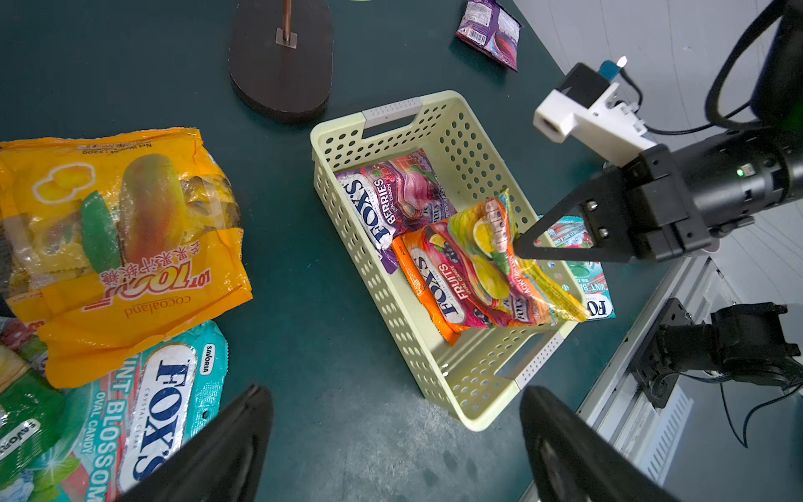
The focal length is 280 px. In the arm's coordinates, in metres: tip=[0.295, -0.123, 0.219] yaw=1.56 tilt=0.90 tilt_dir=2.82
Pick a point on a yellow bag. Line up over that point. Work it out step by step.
Yellow bag: pixel (121, 211)
Where the gripper would land: (321, 375)
Offset right in the picture ≈ -0.166 m
Offset up in the picture ≈ 0.110 m
Picture right, in the arm's axes = (cos(yaw), sin(yaw)) = (cos(1.56), sin(1.56)) = (0.011, 1.000)
Picture up, in the arm's axes = (-sin(yaw), cos(yaw)) = (-1.000, 0.011)
Move = offset right · picture right + offset up · picture up = -0.166 · (0.011, 1.000) + 0.110 · (-1.000, 0.011) = (-0.112, -0.165) m
Target = tip + move = (0.295, -0.123) + (-0.112, -0.165) = (0.183, -0.288) m
Length of the move = √((-0.112)² + (-0.165)²) = 0.199 m
Lined up before the move (within 0.02 m)? 0.199 ≥ 0.02, so no
